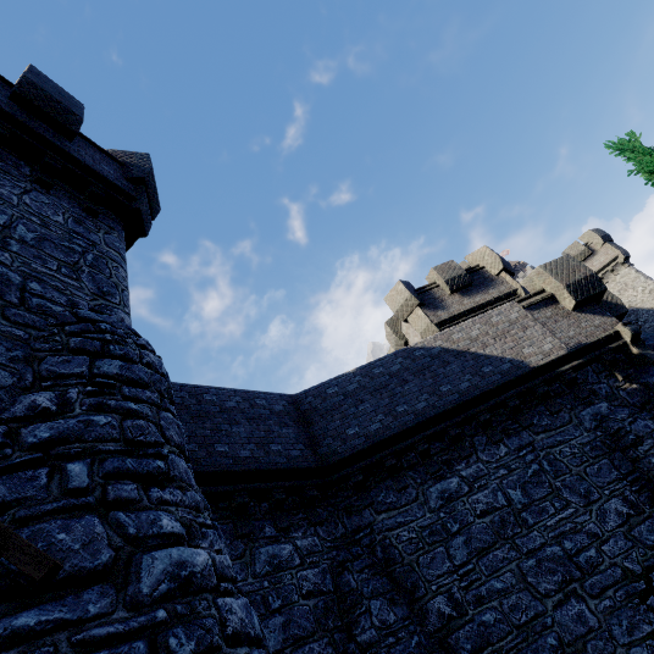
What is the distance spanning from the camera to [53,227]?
7645 millimetres

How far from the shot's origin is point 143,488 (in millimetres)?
4530

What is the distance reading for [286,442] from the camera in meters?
10.5

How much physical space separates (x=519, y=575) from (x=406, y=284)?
1391 cm

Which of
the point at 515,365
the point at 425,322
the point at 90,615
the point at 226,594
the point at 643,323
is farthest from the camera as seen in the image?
the point at 643,323

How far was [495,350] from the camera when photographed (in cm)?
1230

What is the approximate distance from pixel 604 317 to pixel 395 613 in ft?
35.5

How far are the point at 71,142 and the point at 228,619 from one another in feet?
35.8

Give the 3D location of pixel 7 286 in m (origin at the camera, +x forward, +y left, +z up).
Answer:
(5.84, 4.75, 0.61)

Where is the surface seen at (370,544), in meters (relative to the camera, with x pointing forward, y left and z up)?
(9.69, -1.08, -5.38)

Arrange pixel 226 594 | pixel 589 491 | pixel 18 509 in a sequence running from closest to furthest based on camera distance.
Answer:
pixel 18 509
pixel 226 594
pixel 589 491

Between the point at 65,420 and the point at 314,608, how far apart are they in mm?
6490

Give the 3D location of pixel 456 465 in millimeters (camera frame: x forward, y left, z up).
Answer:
(10646, -3547, -3773)

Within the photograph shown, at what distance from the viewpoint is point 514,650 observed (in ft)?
26.5

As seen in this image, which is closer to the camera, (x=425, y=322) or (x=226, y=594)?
(x=226, y=594)

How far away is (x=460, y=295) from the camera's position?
19715 millimetres

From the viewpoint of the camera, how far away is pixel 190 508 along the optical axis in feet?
16.2

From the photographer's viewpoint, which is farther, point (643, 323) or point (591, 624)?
point (643, 323)

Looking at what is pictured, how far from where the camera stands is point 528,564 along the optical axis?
354 inches

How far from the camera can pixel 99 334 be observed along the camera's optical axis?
20.3ft

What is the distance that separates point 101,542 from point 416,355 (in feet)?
33.7

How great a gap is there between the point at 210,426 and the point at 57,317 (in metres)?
4.40

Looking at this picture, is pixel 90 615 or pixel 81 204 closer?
pixel 90 615
